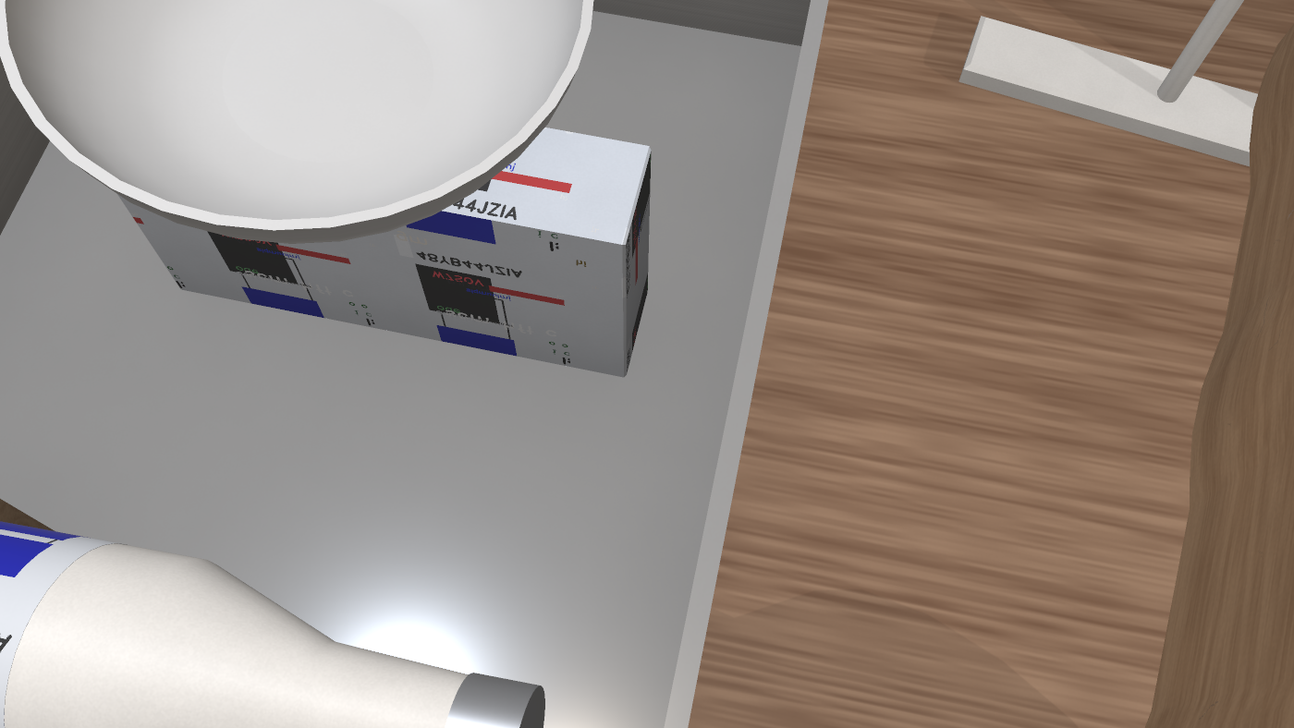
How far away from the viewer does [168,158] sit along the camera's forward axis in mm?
329

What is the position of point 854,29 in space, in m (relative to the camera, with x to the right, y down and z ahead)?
(0.089, -0.144, 0.486)

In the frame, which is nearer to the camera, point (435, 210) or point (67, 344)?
point (435, 210)

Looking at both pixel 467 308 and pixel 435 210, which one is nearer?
pixel 435 210

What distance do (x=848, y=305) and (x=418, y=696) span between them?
23.3 centimetres

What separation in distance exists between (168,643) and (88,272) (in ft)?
0.73

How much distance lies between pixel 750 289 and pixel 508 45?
13.2 cm

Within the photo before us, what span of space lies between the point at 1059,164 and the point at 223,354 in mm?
334

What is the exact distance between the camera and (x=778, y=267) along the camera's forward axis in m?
0.44

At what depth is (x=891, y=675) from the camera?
37.4 cm

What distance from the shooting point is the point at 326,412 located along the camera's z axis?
40.9 centimetres

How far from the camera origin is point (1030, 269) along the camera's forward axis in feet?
1.44

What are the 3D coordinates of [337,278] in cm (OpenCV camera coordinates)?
(-10.7, -3.0, 39.3)

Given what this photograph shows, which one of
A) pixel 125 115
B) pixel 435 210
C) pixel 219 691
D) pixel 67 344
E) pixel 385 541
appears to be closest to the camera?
pixel 219 691

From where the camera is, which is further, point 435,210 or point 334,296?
point 334,296

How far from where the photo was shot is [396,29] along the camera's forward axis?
0.36 m

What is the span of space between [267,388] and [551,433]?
4.16 inches

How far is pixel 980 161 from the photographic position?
1.503 feet

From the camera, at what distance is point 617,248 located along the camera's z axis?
0.34 meters

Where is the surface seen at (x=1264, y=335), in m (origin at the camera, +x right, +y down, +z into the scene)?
(0.124, -0.006, 0.228)

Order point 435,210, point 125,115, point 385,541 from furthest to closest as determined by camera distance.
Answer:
point 385,541 > point 125,115 > point 435,210

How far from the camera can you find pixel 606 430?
1.333 feet
